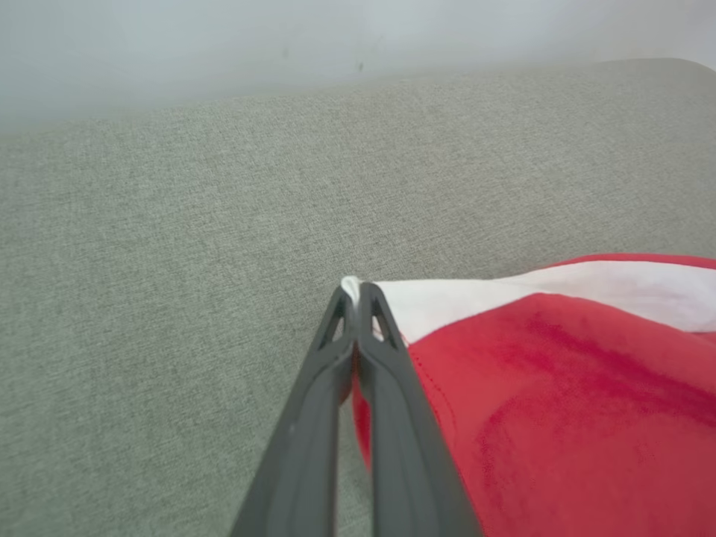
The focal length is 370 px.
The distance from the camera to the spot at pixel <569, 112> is 27 centimeters.
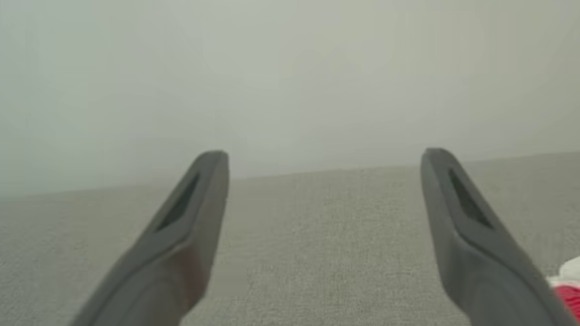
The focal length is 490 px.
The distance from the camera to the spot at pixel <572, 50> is 41 centimeters.
